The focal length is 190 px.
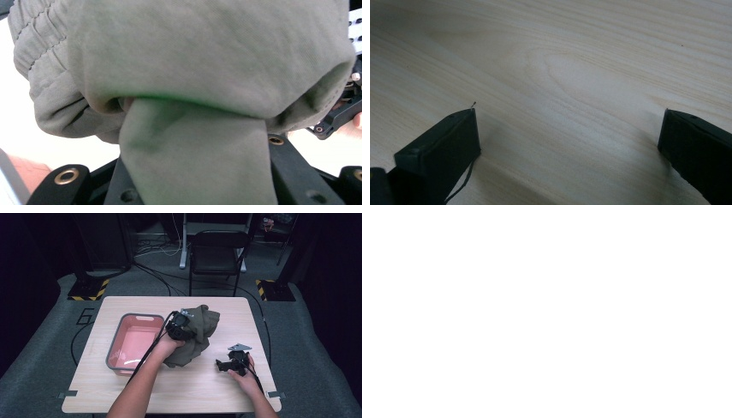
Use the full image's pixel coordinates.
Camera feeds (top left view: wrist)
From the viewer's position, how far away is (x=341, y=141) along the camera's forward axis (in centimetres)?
24.9

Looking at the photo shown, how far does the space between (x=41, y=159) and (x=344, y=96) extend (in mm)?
356

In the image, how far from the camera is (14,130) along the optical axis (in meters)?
0.231

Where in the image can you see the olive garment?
[192,72]

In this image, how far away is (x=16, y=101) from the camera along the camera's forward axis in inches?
9.62

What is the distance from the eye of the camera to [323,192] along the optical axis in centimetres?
5.4

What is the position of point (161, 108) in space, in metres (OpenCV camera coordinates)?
(-0.007, 0.002, 0.062)

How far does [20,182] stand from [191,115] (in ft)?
0.526

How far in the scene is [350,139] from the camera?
0.251 m

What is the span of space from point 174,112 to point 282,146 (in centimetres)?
4.7

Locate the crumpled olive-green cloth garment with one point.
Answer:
[205,68]

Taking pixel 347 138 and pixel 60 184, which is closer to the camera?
pixel 60 184

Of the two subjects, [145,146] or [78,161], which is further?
[78,161]

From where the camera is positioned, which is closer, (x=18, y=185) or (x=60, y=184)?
(x=60, y=184)

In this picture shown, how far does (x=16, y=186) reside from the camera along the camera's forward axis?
0.448 feet

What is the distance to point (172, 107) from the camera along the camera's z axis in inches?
2.47

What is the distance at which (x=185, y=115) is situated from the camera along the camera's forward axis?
0.207 feet

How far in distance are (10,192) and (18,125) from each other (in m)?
0.138

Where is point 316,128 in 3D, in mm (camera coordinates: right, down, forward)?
(155, 30, 211)
